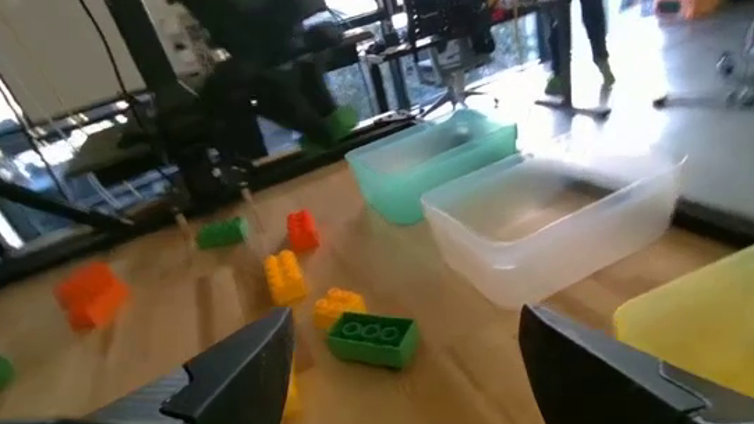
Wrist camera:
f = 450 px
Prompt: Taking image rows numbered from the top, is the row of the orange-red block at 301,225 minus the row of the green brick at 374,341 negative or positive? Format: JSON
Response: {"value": "negative"}

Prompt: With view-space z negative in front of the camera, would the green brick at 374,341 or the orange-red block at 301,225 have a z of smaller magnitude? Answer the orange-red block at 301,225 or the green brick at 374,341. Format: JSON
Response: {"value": "the green brick"}

